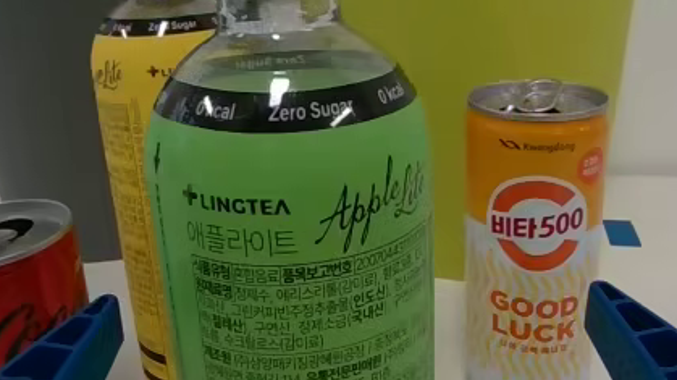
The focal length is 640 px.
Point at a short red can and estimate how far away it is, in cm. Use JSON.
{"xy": [21, 270], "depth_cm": 20.3}
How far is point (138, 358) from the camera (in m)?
0.31
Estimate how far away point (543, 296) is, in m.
0.23
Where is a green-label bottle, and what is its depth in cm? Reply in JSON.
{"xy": [291, 194], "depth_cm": 11.3}
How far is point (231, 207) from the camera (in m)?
0.11
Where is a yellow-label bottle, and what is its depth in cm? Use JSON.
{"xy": [130, 62], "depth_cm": 23.4}
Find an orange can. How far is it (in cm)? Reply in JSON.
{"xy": [535, 173], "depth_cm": 22.0}
